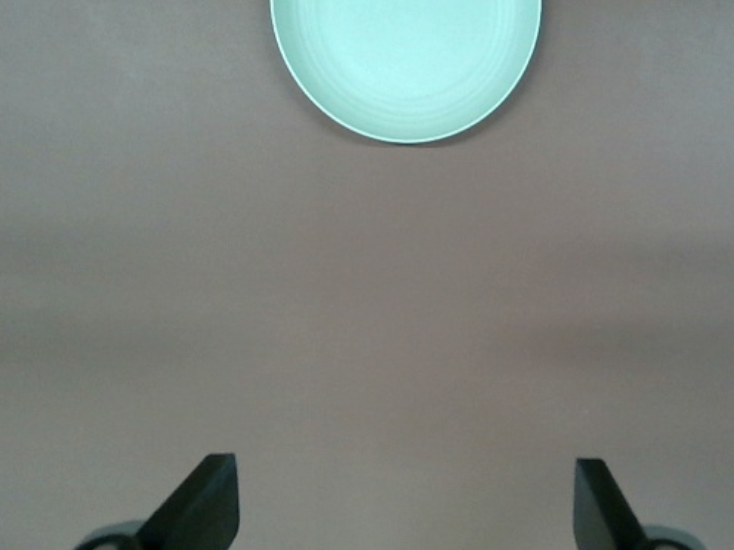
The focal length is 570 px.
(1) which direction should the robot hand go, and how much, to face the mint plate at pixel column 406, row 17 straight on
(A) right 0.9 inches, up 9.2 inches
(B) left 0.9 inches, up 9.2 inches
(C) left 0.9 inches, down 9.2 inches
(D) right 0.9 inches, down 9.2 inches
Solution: (B) left 0.9 inches, up 9.2 inches
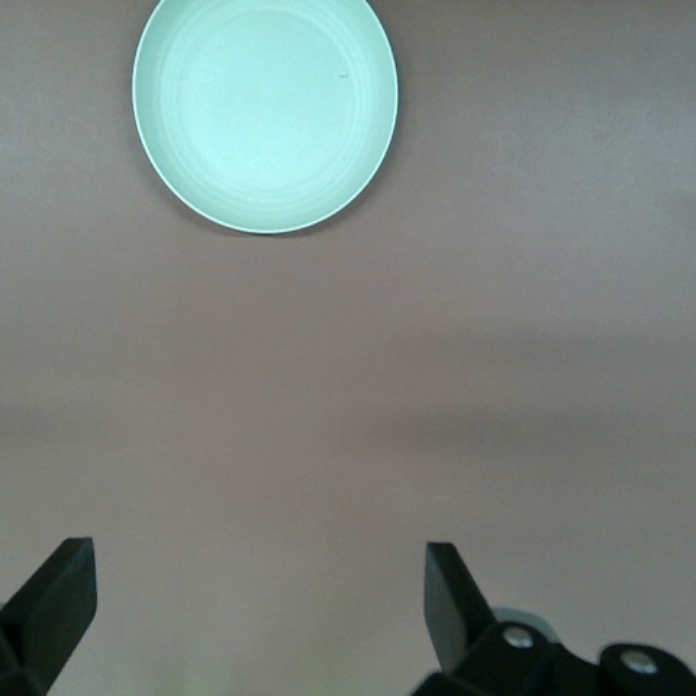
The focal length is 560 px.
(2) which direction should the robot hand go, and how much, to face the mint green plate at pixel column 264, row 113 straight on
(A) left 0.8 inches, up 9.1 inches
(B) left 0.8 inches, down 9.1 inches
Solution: (A) left 0.8 inches, up 9.1 inches
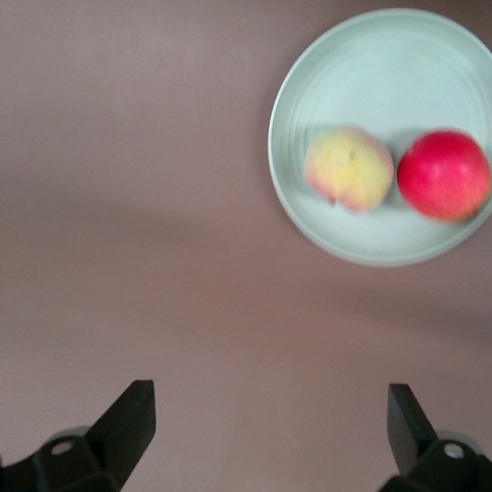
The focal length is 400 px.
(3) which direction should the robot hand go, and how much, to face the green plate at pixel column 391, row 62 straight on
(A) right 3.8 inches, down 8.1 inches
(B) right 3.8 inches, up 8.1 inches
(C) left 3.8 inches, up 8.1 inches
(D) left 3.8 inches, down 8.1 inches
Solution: (B) right 3.8 inches, up 8.1 inches
